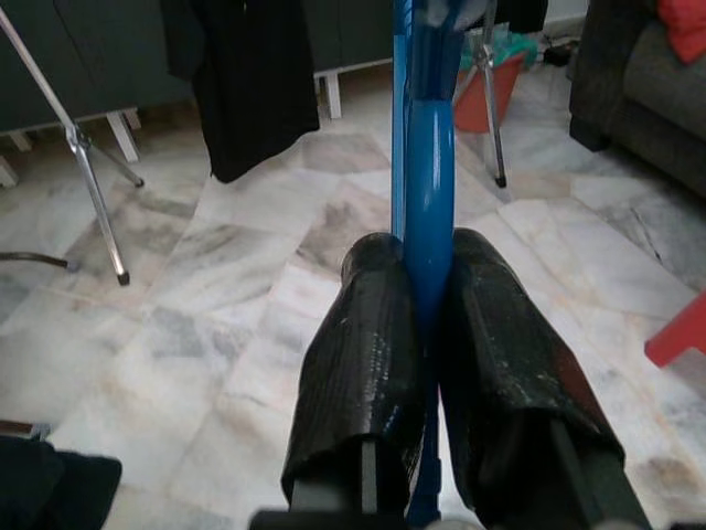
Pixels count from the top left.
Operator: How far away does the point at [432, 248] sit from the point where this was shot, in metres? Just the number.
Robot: 0.076
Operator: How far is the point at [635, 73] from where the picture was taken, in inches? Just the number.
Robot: 45.1
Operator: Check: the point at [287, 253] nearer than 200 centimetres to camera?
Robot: yes
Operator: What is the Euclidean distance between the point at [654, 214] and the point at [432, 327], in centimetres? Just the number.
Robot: 136.2
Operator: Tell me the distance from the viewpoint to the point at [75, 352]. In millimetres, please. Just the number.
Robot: 982
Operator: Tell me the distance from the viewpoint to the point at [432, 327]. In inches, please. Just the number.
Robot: 3.1
